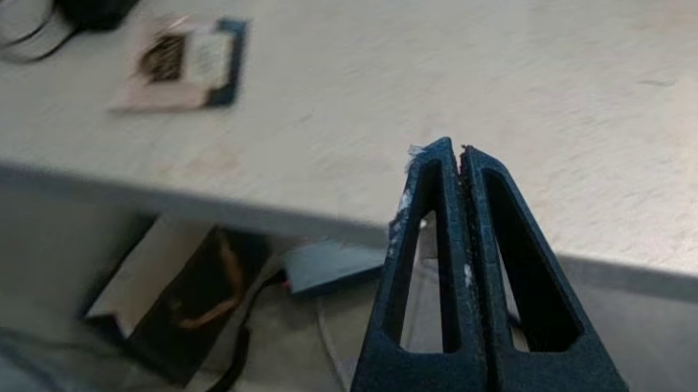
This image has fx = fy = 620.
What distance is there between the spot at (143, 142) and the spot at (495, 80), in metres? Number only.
0.249

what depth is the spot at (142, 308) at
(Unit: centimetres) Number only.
100.0

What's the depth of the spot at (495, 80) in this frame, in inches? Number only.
17.4

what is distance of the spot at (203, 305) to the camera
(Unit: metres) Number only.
1.133

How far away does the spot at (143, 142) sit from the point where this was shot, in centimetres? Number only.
43.5

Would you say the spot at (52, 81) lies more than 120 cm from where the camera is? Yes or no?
no

